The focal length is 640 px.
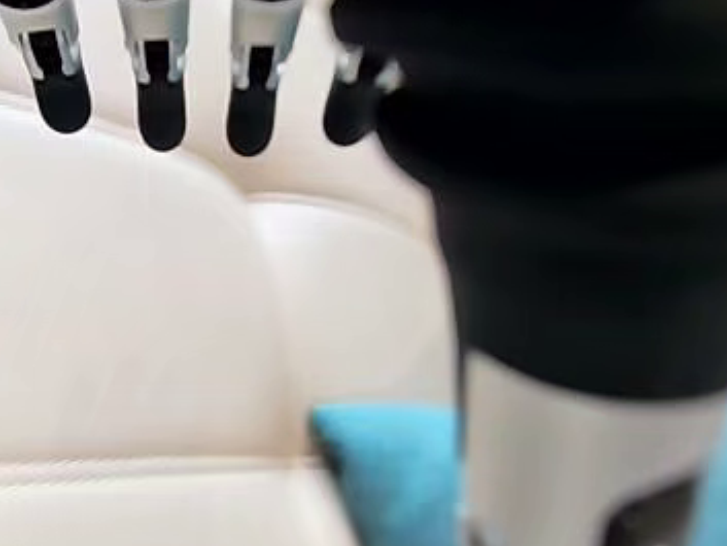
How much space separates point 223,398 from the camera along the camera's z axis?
35.8cm

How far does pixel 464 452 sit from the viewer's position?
85 mm

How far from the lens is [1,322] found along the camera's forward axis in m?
0.274

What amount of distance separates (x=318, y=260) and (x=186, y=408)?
0.525ft

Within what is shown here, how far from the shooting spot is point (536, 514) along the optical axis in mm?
79

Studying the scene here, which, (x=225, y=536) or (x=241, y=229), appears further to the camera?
(x=241, y=229)

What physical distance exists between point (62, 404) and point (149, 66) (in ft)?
0.621

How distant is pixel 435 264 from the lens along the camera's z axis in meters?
0.567

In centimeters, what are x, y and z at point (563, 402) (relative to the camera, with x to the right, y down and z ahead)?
(2.0, 1.3, 7.0)

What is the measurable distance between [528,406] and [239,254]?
34.6cm

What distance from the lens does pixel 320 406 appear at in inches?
16.39

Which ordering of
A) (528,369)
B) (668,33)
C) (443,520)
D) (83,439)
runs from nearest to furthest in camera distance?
(668,33)
(528,369)
(83,439)
(443,520)

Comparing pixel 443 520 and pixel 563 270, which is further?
pixel 443 520

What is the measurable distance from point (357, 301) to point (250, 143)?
0.971ft

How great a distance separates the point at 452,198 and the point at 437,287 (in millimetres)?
498

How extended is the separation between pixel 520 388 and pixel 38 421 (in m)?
0.265

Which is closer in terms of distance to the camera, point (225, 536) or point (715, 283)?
point (715, 283)

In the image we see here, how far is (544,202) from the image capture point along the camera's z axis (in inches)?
2.23

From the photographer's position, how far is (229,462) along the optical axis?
0.348 m

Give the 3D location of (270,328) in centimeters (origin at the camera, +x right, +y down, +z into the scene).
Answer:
(-5.9, 3.5, 40.4)

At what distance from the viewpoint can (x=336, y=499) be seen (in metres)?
0.400

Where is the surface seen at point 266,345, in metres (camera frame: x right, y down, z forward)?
(-0.061, 0.045, 0.397)

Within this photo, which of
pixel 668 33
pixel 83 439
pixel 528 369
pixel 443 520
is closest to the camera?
pixel 668 33
